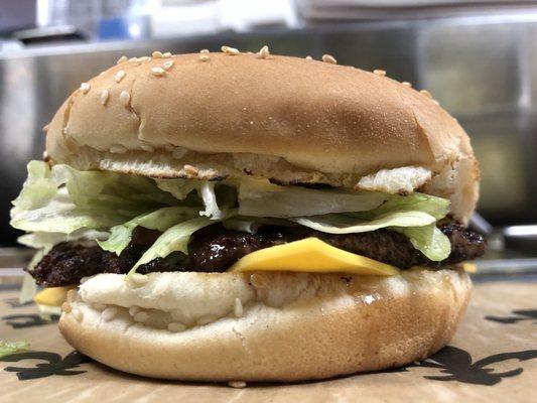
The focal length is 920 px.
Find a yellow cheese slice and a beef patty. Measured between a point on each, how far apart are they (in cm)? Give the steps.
Yellow cheese slice: pixel (310, 260), depth ≈ 22.9 cm
Beef patty: pixel (233, 248), depth ≈ 23.4 cm
Difference across the image ≈ 2.0 cm
Depth difference = 23.4 - 22.9 = 0.5 cm
Total distance = √(difference across the image² + depth difference²) = √(2.0² + 0.5²) = 2.1 cm
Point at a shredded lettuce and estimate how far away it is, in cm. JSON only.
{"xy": [189, 200], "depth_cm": 25.0}
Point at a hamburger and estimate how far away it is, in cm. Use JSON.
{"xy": [253, 220], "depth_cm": 24.3}
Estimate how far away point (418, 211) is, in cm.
24.9
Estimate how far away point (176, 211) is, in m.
0.245
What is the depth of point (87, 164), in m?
0.249
